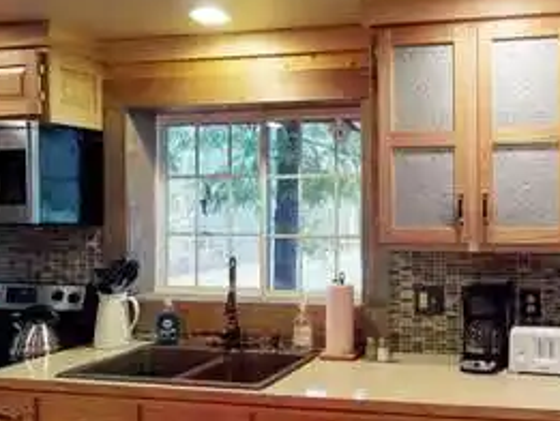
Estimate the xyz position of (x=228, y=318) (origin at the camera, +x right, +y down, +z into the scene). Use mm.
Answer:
(-198, 446, 3552)

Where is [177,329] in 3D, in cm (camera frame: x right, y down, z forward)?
(-41, 50, 365)

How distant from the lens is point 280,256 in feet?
12.2

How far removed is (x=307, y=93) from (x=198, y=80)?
49cm

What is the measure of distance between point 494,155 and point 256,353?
4.22 feet

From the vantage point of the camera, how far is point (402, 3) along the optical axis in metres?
2.97

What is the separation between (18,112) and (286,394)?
5.41ft

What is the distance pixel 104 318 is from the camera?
12.0 feet

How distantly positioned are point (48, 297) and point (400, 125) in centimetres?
178

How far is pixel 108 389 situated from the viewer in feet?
9.68

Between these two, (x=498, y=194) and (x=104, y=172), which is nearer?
(x=498, y=194)

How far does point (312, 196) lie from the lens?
12.0ft

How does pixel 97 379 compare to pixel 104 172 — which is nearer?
pixel 97 379

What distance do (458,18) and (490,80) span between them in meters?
0.24

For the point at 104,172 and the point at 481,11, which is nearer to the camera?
the point at 481,11

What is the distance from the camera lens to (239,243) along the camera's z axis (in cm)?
381

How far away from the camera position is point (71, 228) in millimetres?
3966

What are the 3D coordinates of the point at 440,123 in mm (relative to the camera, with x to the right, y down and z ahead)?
(556, -299, 2924)

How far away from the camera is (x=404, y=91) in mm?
2994

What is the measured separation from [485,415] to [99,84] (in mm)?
2270

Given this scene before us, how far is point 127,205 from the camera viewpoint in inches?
152
